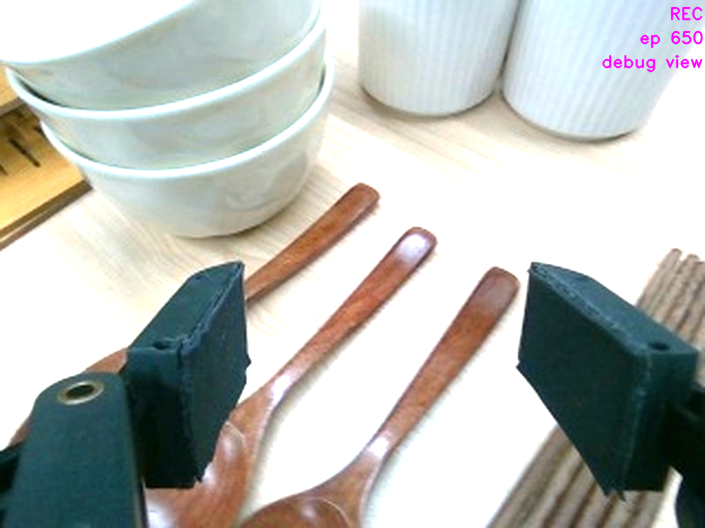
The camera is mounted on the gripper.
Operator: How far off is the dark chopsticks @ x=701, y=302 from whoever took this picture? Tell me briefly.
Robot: Somewhere near 20.0 centimetres.
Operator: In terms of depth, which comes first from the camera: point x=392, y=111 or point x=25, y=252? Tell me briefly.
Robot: It looks like point x=25, y=252 is nearer.
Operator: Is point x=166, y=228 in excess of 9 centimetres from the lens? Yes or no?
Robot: yes
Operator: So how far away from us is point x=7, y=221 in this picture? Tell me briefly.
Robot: Maybe 22.8 centimetres.
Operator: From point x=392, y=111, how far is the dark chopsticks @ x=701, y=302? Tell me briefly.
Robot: Estimated: 18.3 centimetres.
